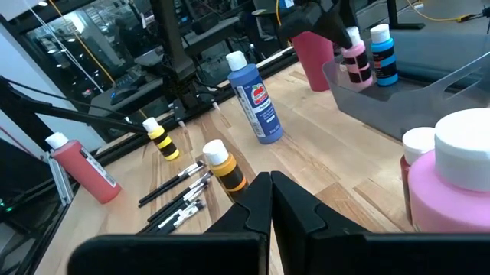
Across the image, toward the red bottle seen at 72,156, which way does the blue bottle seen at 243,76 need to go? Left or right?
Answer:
left
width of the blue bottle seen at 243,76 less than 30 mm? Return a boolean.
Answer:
false
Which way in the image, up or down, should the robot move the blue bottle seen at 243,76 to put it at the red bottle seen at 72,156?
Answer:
down
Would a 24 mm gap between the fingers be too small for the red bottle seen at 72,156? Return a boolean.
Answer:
true
